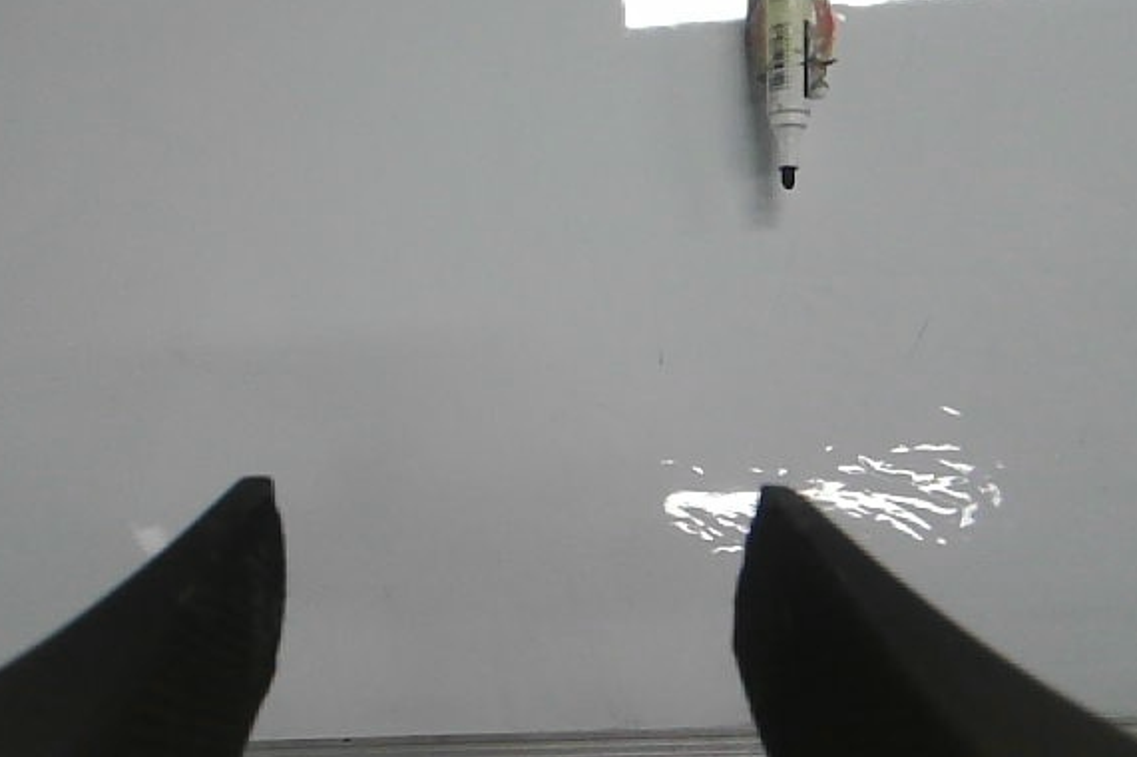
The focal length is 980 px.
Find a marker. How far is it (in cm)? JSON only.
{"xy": [789, 22], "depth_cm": 34.0}
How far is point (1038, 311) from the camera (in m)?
0.342
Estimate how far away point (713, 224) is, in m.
0.355
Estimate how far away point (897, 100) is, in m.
0.357
